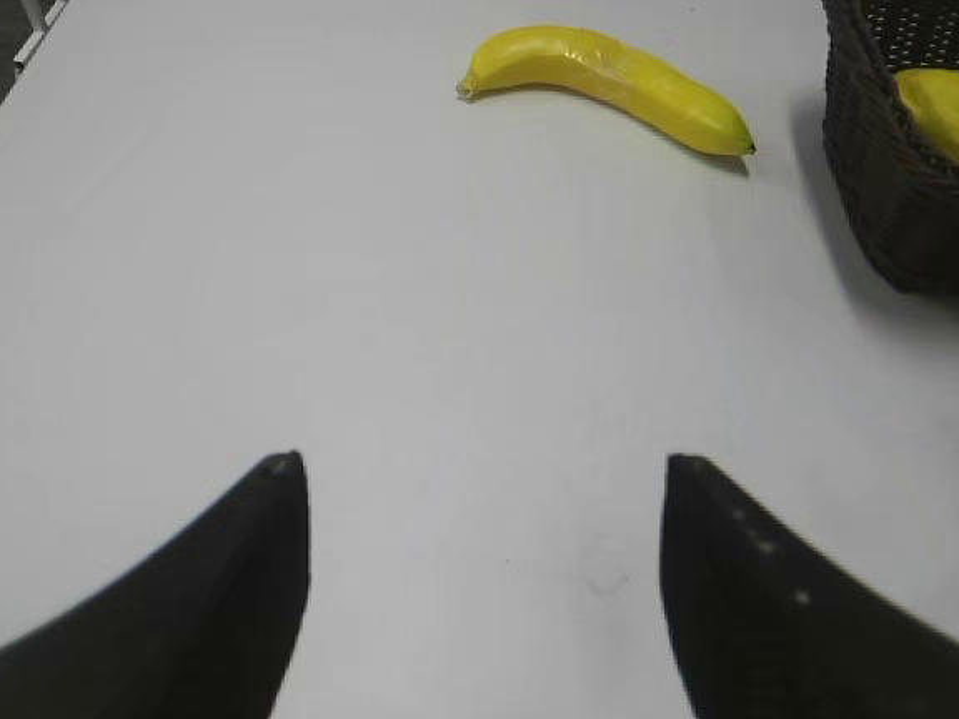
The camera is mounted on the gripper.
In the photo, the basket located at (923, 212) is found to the right of the gripper.
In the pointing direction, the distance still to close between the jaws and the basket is 25.9cm.
